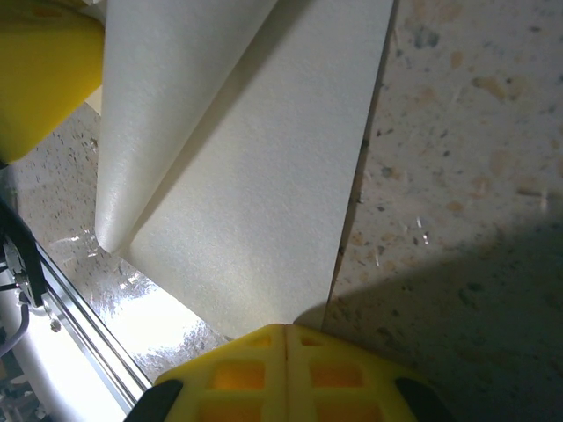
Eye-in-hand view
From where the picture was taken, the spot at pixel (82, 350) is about 10.7 in away.
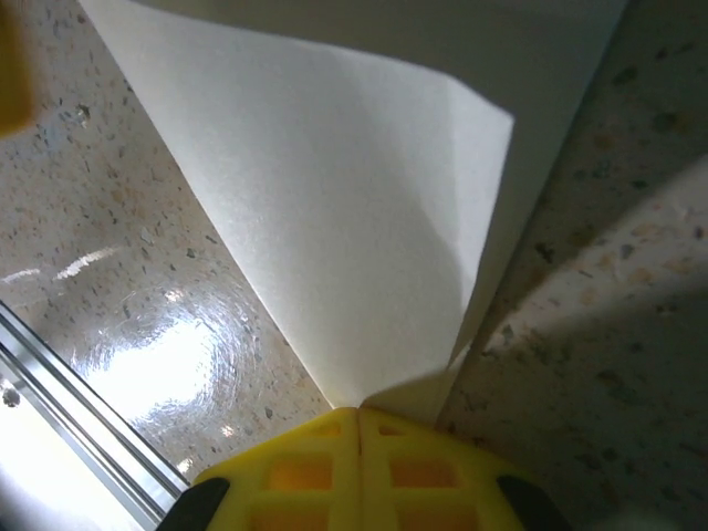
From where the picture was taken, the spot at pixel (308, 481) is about 2.9 in away.
